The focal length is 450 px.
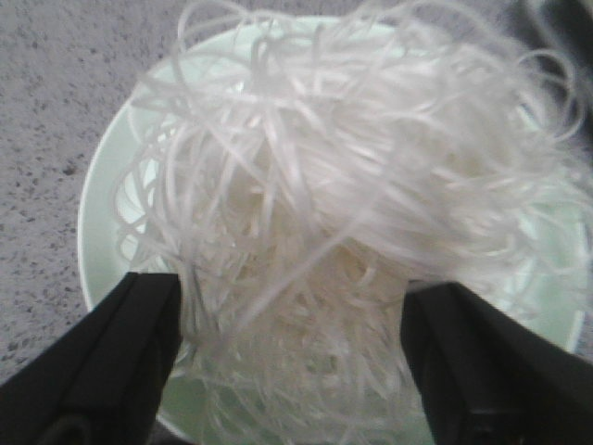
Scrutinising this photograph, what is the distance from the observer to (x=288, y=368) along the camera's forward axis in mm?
129

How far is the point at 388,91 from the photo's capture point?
0.140m

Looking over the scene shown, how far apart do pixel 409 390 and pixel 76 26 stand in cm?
22.6

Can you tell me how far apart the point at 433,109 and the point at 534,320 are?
0.284ft

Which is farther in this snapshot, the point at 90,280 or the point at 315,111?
the point at 90,280

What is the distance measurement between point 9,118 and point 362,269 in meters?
0.177

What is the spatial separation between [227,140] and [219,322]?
51 millimetres

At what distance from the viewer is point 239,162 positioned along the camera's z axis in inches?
5.07

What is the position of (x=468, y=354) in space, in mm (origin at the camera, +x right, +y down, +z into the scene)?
(31, 28, 84)

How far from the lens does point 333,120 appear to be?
0.131 m

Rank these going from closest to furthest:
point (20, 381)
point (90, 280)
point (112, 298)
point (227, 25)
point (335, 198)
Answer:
1. point (20, 381)
2. point (112, 298)
3. point (335, 198)
4. point (90, 280)
5. point (227, 25)

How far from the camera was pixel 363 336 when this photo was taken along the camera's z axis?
12.5 centimetres

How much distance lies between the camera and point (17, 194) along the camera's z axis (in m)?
0.189

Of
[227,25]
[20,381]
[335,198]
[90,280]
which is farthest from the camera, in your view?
[227,25]

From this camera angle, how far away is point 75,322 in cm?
16.7

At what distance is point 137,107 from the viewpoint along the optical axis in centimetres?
18.3

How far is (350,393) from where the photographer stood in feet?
0.425

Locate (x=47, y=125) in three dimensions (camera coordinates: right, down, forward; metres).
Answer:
(-0.111, -0.034, 0.204)

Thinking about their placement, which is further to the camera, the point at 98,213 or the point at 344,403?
the point at 98,213

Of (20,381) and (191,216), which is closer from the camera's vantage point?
(20,381)

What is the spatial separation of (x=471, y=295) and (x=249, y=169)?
6.5 cm

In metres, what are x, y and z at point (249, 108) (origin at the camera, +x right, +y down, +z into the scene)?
(-0.014, -0.027, 0.133)
